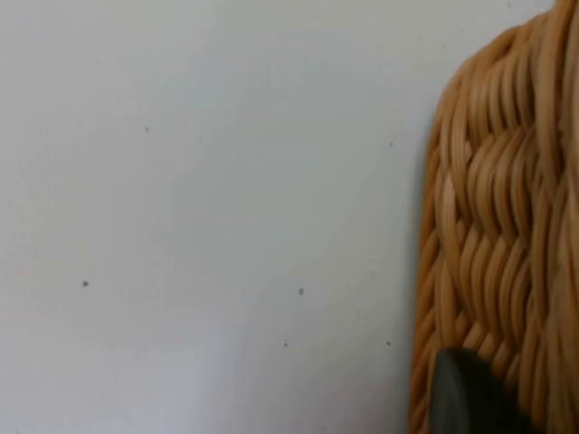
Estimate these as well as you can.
(1) Find the distance between the basket at pixel column 492, row 252 and the camera. [cm]
Solution: 12.5
(2) What distance is pixel column 262, row 380 from the camera at? [cm]
Solution: 14.4
(3) If you measured straight from the basket at pixel column 492, row 252 to pixel column 95, row 298 with a ruler, what would you get? [cm]
Solution: 8.8
(4) Which object has the greater depth, pixel column 95, row 298 or pixel column 344, row 90?
Solution: pixel column 344, row 90
(5) Guess how far pixel column 162, row 217 is from the lens. [cm]
Solution: 12.5
